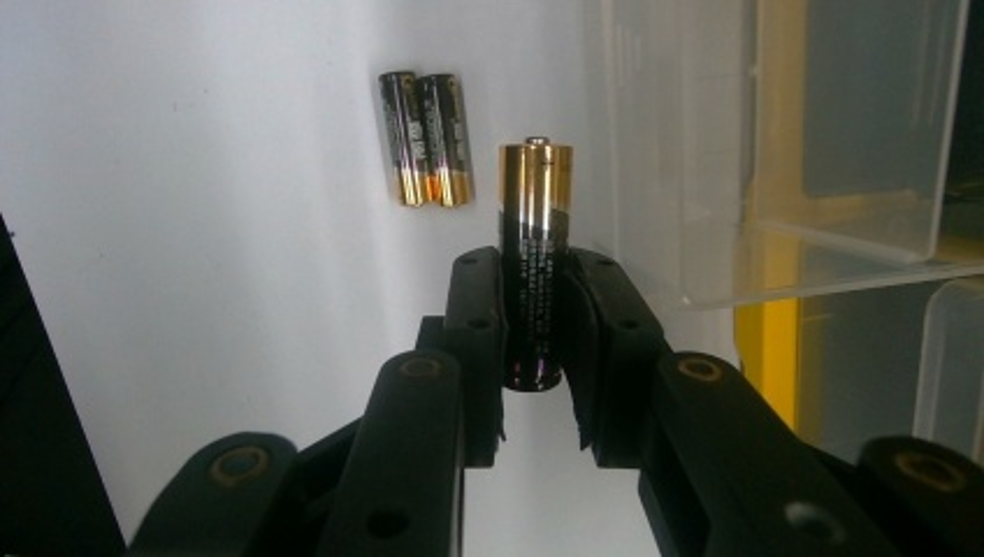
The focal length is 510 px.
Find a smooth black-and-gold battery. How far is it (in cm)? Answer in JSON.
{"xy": [398, 82], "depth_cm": 18.2}
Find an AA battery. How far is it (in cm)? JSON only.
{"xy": [534, 163], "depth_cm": 8.5}
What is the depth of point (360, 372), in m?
0.22
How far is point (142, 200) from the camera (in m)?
0.19
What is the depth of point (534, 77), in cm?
20.0
